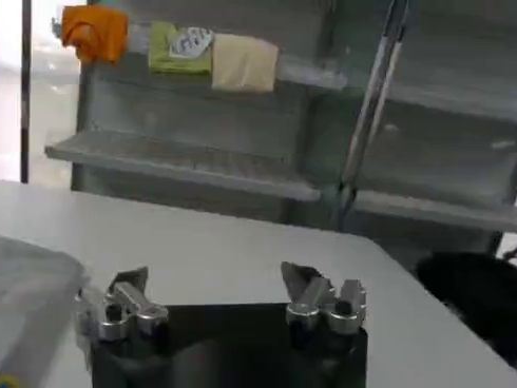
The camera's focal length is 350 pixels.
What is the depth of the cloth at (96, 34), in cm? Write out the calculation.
True size ≈ 19.1 cm
Edge pixels: (61, 34), (126, 34)
Apparent size = 126 - 61 = 65 px
Depth = focal length × true size / apparent size = 350 × 19.1 / 65 = 102.8 cm
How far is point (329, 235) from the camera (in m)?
0.615
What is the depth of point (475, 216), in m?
1.217
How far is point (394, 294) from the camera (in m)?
0.448
